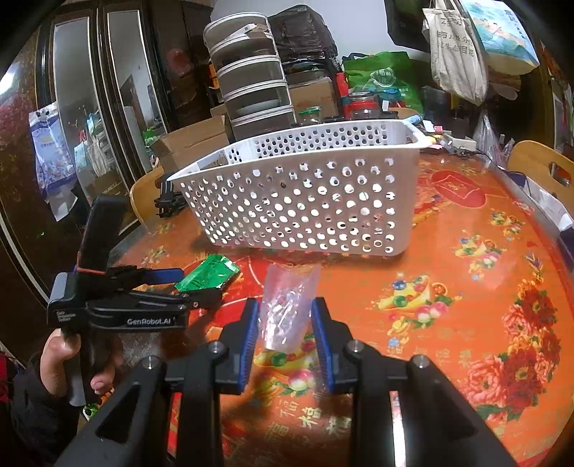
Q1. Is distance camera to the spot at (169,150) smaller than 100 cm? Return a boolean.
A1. true

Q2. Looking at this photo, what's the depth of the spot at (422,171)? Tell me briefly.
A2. Looks like 38.3 cm.

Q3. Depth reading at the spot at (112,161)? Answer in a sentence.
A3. I'd estimate 92.4 cm.

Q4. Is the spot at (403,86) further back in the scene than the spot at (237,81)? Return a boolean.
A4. true

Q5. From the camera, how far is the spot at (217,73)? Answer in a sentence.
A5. The depth is 57.6 cm.

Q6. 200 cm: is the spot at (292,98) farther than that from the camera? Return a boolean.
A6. false

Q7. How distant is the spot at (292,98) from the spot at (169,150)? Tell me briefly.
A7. ~72.9 cm

